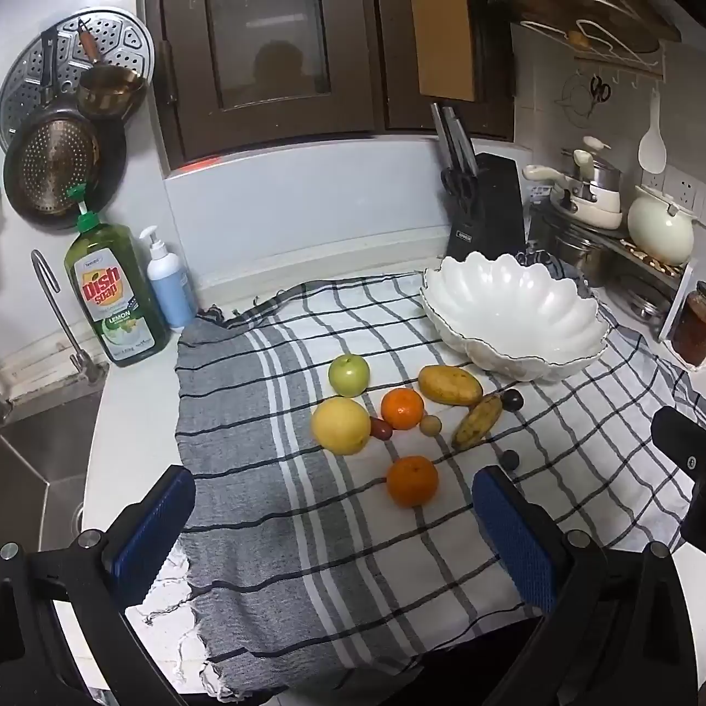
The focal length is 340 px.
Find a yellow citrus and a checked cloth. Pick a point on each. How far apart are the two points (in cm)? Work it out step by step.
Yellow citrus: pixel (341, 425), depth ≈ 31.1 cm
Checked cloth: pixel (337, 520), depth ≈ 28.8 cm
Offset in the image plane ≈ 8.6 cm
Depth offset = 31.1 - 28.8 = 2.3 cm
Distance = √(offset in the image plane² + depth offset²) = √(8.6² + 2.3²) = 8.9 cm
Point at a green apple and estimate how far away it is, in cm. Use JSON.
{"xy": [348, 374], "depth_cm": 37.4}
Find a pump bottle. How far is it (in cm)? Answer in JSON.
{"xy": [170, 285], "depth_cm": 47.1}
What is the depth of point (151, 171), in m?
0.404
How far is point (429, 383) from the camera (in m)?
0.365
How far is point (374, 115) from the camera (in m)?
0.472
